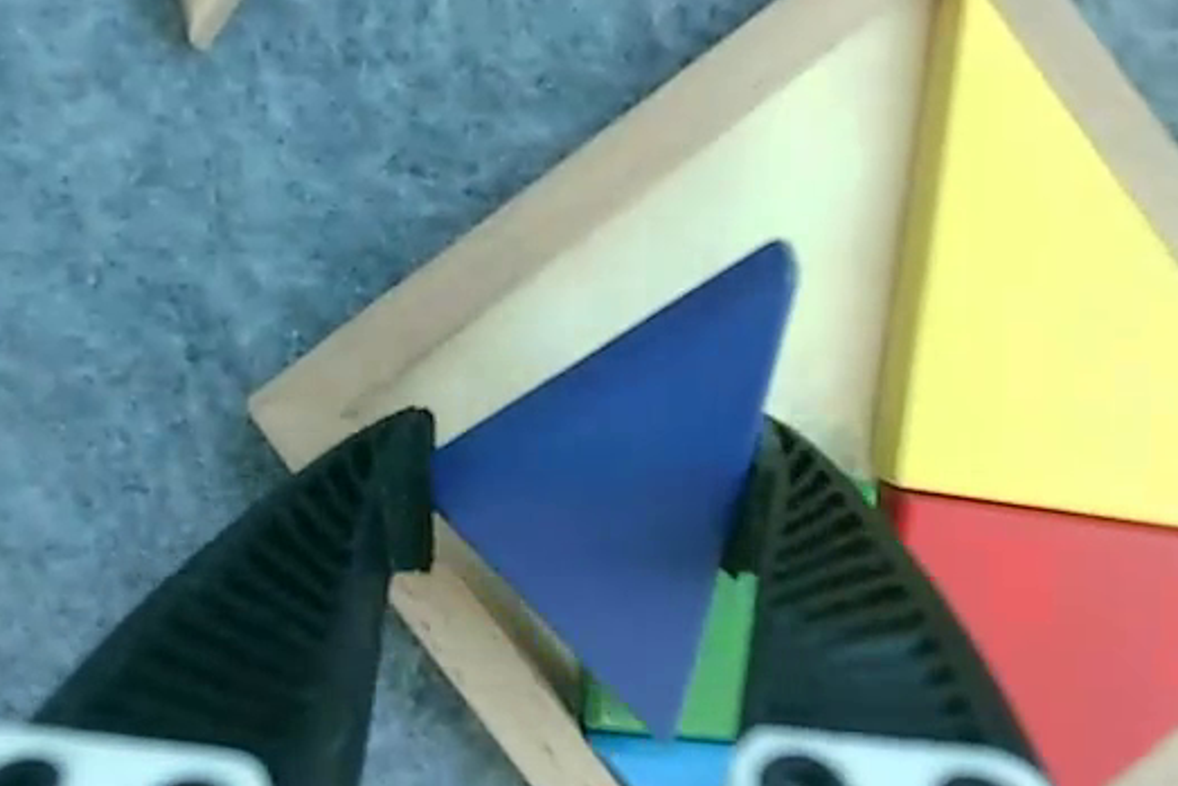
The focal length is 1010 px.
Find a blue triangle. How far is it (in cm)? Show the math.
Position in the image: (595, 489)
Opposite edges: (488, 421), (739, 493)
Apparent size = √((739 - 488)² + (493 - 421)²) = 261 px
True size ≈ 2.9 cm
Depth = focal length × true size / apparent size = 1010 × 2.9 / 261 = 11.2 cm
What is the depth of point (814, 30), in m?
0.142
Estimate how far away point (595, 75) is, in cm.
14.8
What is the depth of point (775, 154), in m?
0.147
